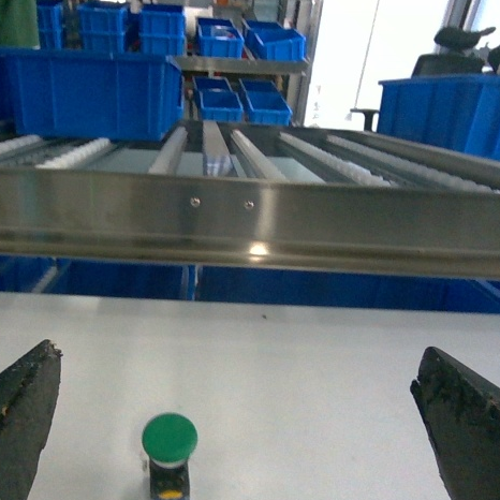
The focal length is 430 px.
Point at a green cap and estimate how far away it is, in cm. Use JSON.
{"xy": [170, 435], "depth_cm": 28.8}
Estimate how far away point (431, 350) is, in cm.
9.7
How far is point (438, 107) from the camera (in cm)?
100.4
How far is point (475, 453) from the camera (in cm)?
8.0
